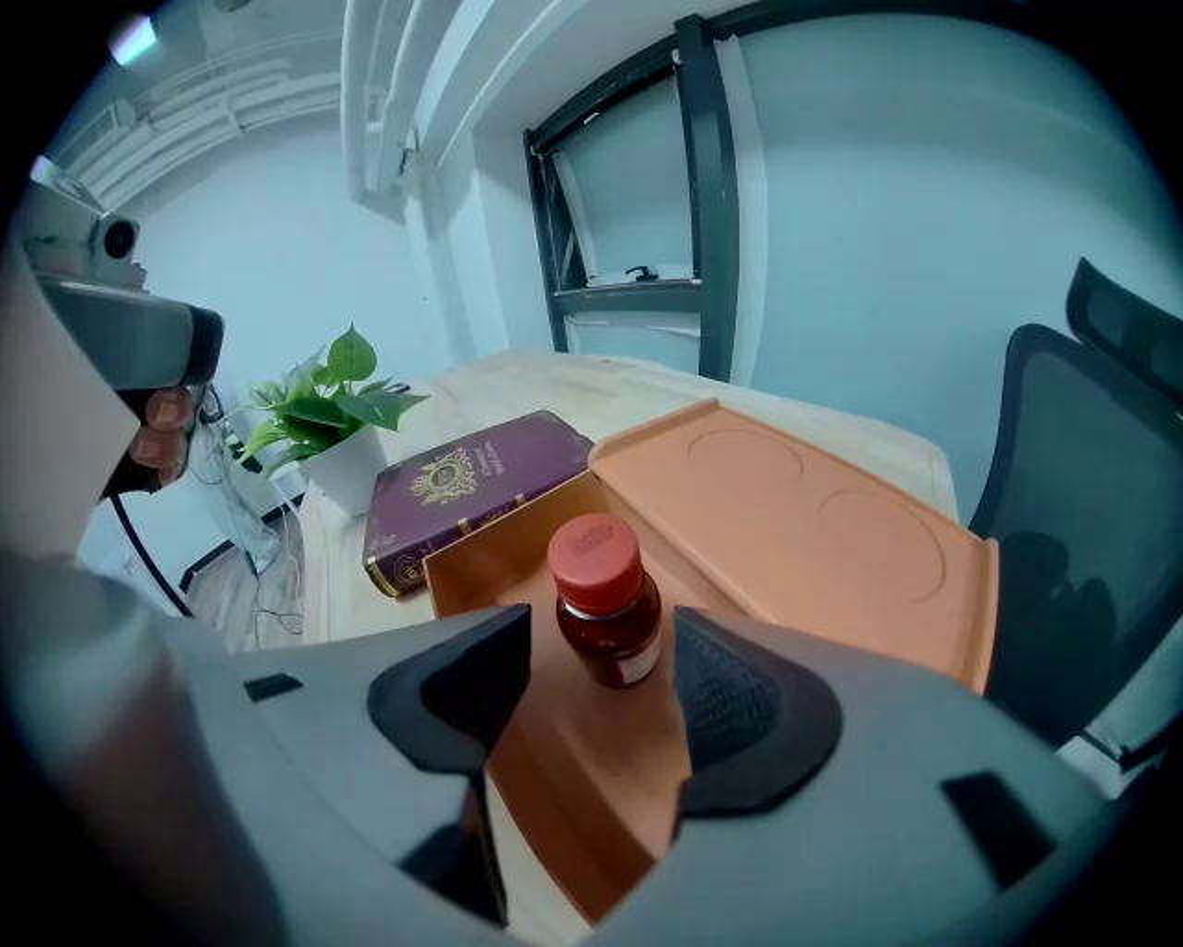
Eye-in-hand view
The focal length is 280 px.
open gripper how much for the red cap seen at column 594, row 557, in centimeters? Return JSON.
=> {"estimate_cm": 2.8}
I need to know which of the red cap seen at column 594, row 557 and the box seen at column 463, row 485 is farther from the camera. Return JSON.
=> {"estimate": "box"}
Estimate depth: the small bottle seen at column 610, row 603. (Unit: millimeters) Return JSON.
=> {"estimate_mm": 85}
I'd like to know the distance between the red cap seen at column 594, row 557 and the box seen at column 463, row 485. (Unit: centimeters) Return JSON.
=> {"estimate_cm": 19.5}
